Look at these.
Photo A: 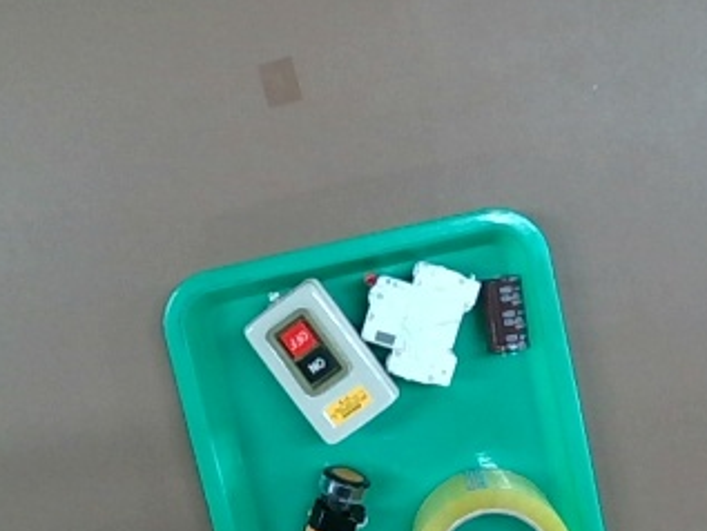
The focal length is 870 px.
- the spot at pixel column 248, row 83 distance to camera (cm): 60
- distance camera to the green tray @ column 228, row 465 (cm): 59
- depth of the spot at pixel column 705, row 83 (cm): 60
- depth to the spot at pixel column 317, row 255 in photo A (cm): 59
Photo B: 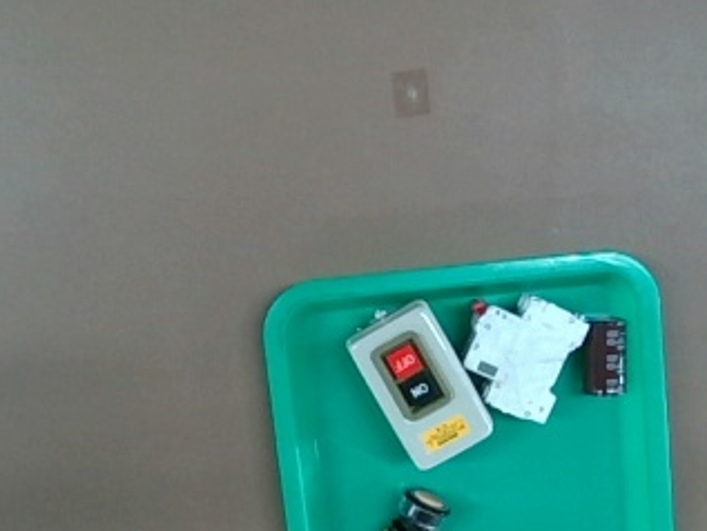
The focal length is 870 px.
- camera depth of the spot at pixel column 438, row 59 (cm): 59
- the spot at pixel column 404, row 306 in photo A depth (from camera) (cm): 57
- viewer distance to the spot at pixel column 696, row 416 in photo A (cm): 60
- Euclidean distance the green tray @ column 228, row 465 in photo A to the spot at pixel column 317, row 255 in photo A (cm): 16
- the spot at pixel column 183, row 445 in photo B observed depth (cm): 60
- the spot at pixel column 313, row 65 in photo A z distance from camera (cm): 60
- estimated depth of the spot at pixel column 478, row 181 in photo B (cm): 59
